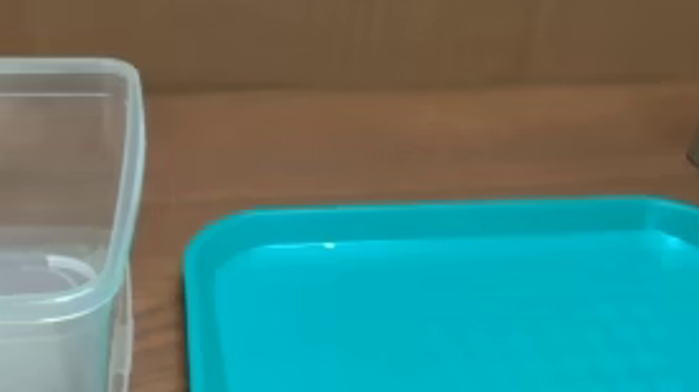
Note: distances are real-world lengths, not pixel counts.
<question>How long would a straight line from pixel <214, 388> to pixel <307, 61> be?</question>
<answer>roughly 33.7 cm</answer>
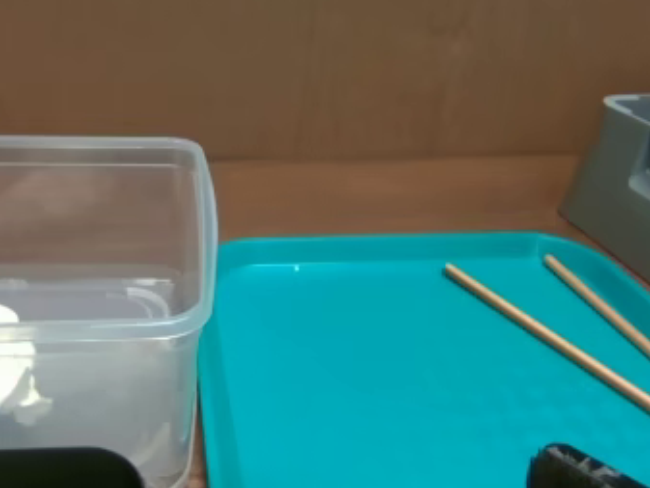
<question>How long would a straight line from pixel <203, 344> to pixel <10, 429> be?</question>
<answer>roughly 14.5 cm</answer>
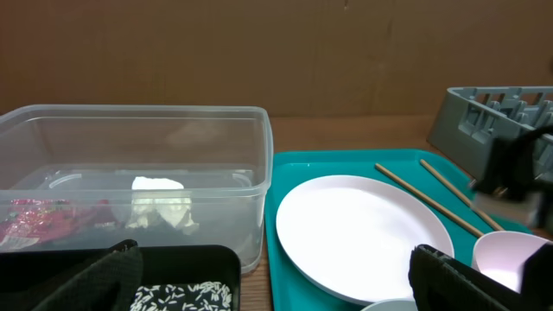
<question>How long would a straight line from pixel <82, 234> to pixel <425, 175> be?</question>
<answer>roughly 44.4 cm</answer>
